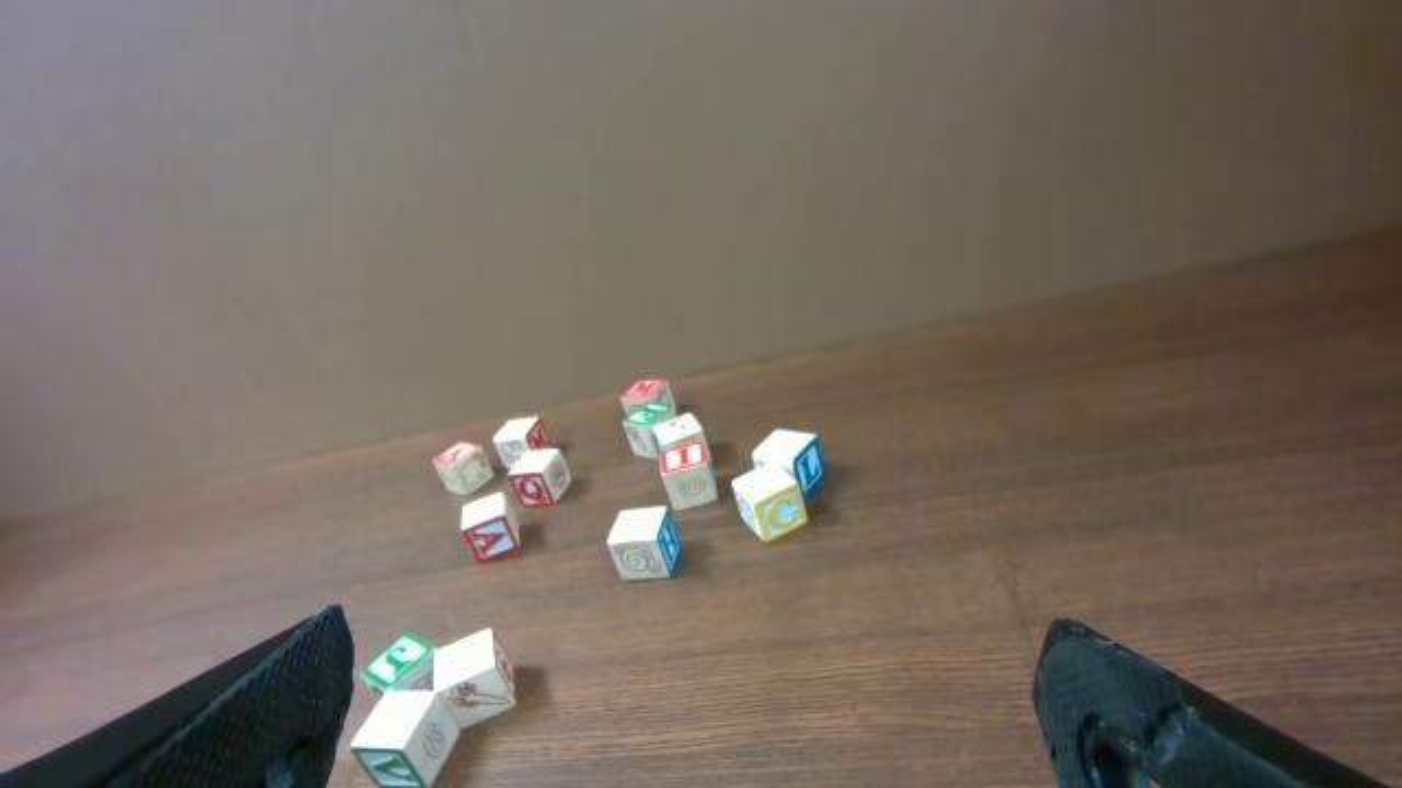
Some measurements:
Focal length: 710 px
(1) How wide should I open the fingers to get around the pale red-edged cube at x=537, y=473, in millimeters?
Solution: 38 mm.
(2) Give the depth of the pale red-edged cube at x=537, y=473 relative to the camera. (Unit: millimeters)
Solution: 500 mm.
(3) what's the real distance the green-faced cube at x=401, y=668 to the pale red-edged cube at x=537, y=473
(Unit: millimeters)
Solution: 175 mm.
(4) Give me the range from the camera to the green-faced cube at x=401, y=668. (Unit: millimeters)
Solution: 348 mm.
